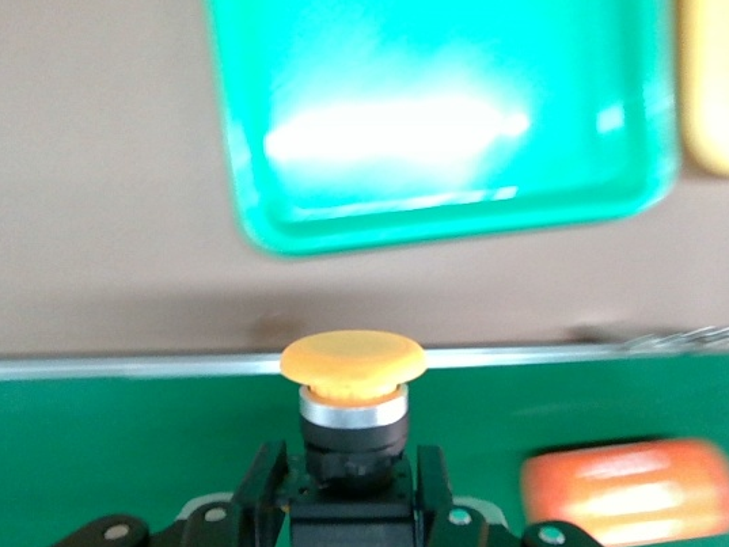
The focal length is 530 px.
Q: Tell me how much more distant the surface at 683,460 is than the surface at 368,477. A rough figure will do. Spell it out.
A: one hundred thirty-seven millimetres
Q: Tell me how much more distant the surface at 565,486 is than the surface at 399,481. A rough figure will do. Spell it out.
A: one hundred twenty millimetres
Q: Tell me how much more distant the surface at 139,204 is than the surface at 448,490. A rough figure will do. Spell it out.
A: one hundred eighty-seven millimetres
